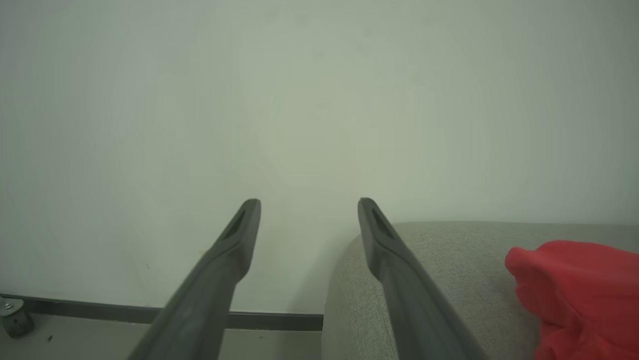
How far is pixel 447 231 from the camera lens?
0.327 m

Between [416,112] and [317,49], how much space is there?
0.159 metres

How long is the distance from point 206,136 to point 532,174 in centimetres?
51.1

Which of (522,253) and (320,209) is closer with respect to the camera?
(522,253)

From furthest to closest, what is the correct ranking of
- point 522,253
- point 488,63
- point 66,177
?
point 66,177, point 488,63, point 522,253

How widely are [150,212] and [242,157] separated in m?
0.204

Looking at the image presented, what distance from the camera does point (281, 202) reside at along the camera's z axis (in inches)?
16.20

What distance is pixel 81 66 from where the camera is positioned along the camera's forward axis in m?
0.340

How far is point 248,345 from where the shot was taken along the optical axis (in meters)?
0.489

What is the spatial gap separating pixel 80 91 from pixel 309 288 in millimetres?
501

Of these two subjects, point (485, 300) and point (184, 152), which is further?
point (184, 152)

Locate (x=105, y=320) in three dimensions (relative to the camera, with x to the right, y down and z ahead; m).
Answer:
(-0.493, 0.322, 0.515)

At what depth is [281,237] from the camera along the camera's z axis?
0.438m

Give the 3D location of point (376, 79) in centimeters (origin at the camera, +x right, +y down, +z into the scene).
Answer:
(7.7, -13.4, 34.1)

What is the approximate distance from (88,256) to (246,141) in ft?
1.361

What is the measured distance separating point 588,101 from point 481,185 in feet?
0.584

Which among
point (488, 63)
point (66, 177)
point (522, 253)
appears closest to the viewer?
point (522, 253)

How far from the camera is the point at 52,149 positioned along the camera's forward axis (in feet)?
1.254

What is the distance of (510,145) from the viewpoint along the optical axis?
0.365 meters

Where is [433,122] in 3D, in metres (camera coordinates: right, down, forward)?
(0.163, -0.082, 0.357)

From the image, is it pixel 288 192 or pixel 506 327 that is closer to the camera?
pixel 506 327

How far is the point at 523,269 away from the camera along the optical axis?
17.1 cm

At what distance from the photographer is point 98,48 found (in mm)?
333
